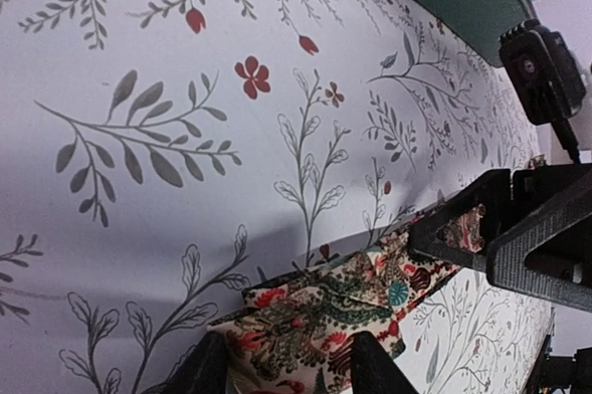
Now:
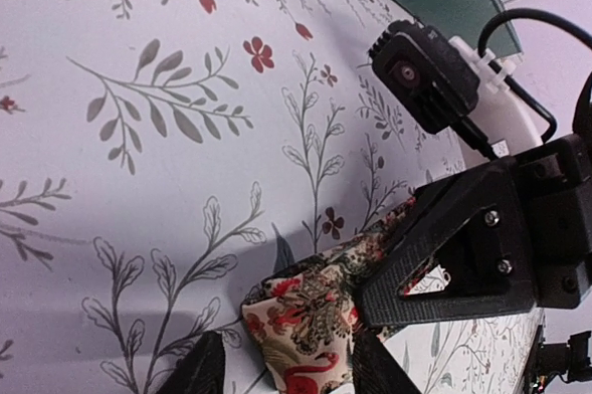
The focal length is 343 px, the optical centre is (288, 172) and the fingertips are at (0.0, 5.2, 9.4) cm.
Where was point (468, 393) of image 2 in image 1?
out of view
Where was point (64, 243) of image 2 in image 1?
[39, 299]
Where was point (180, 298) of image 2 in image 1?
[156, 347]
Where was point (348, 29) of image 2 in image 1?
[361, 38]
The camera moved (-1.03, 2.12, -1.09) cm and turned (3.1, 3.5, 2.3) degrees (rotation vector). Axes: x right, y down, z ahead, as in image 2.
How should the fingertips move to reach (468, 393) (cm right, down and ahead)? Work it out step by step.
Match in image 1: out of view, so can't triangulate
Estimated depth ≈ 22.6 cm
Right of the camera ≈ 15.6 cm
Down from the camera ≈ 19.1 cm
From the fingertips = (right, down, depth) - fingertips = (15.6, 19.1, 22.6) - (0.0, 5.2, 9.4) = (15.6, 13.9, 13.2) cm
Between the fingers? no
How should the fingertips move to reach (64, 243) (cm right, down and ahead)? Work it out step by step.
Match in image 1: (39, 299)
Lens distortion: too large to triangulate
Estimated depth ≈ 7.4 cm
Right of the camera ≈ -5.8 cm
Down from the camera ≈ 1.8 cm
From the fingertips = (right, down, depth) - fingertips = (-5.8, 1.8, 7.4) - (0.0, 5.2, 9.4) = (-5.8, -3.4, -2.0) cm
Between the fingers? no
